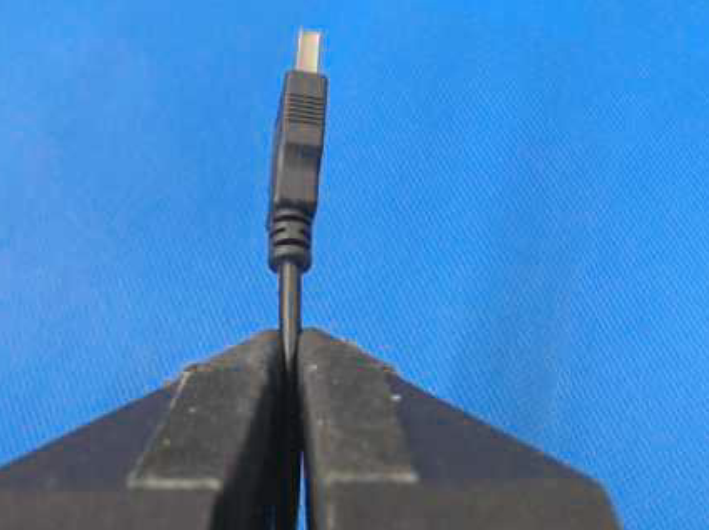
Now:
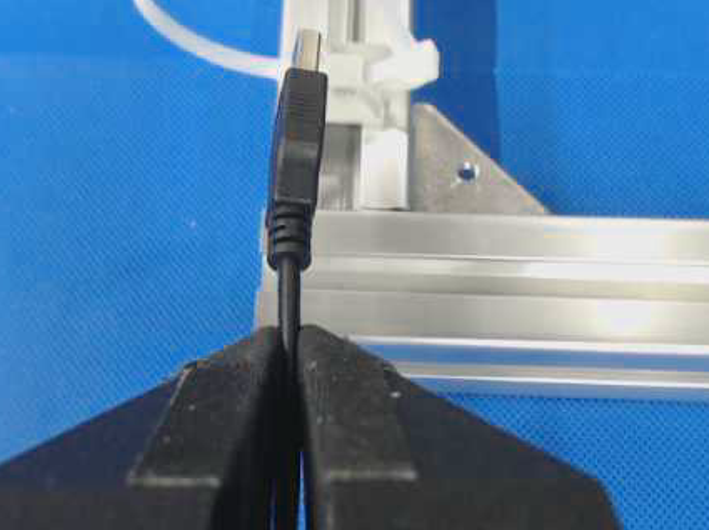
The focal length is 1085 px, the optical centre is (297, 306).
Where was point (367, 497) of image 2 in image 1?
on the gripper
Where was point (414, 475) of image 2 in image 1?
on the gripper
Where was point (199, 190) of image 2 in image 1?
out of view
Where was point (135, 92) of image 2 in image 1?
out of view
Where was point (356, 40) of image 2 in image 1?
out of view
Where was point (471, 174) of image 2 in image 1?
out of view
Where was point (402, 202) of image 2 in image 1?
out of view
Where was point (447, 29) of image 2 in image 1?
out of view
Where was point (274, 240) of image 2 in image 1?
moved
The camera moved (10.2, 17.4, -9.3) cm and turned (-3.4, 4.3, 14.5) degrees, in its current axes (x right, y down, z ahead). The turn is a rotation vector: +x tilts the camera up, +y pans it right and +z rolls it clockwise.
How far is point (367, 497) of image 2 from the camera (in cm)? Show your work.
Same point in image 1: it moves with the camera, so can't triangulate
Depth by eye: about 8.0 cm
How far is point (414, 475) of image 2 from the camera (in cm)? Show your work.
Same point in image 1: it moves with the camera, so can't triangulate
Depth by eye: about 8.5 cm
